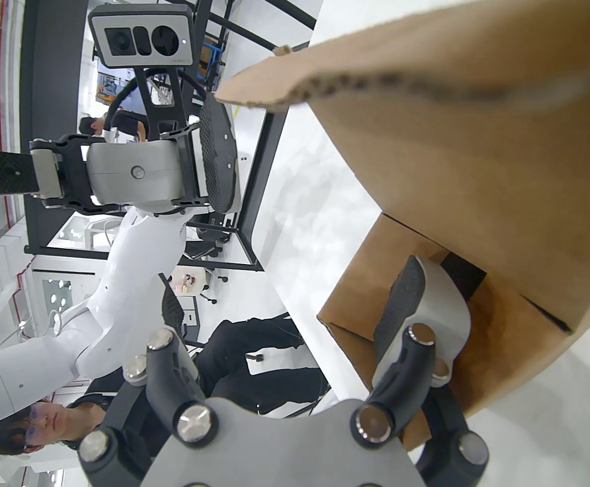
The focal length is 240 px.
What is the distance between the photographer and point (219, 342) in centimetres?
87.9

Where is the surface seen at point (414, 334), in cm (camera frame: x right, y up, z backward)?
(3.6, -2.9, -7.2)

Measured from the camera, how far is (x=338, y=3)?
0.313 m

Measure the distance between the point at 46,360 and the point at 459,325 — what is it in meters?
0.453

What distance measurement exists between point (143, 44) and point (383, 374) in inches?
9.40

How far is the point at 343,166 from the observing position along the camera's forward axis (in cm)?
27.6

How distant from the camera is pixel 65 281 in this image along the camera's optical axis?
3.846 meters

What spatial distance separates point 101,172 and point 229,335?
839 mm

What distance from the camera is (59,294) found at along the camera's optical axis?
3842 mm

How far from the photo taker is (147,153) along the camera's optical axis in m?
0.157

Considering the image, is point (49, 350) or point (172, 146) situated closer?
point (172, 146)

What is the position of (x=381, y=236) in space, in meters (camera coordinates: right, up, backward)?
(0.044, 0.002, -0.127)

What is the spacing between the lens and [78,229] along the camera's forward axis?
3.776m

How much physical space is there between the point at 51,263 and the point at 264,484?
5469mm

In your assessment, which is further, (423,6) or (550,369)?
(423,6)

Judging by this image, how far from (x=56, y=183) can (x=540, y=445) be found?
29.8 cm

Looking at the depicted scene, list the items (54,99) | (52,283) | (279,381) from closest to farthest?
(54,99) < (279,381) < (52,283)

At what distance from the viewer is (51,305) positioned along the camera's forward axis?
3.820 metres

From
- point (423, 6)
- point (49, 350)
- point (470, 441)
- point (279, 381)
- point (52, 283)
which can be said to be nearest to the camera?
point (470, 441)

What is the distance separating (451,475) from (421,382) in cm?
2.2

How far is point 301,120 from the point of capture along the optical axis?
1.204 feet

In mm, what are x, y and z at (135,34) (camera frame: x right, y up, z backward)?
(-108, 141, -156)

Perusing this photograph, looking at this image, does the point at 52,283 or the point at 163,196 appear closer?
the point at 163,196
